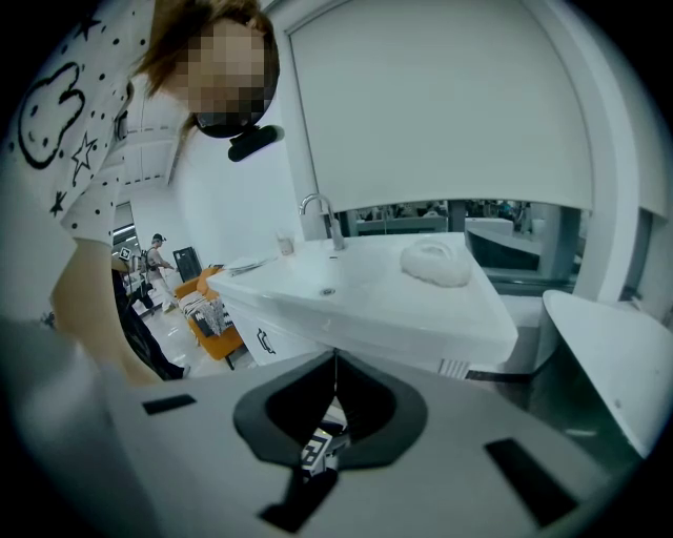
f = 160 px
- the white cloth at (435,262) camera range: 316 millimeters
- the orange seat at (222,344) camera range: 922 millimeters
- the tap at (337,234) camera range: 642 millimeters
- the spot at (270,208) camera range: 933 millimeters
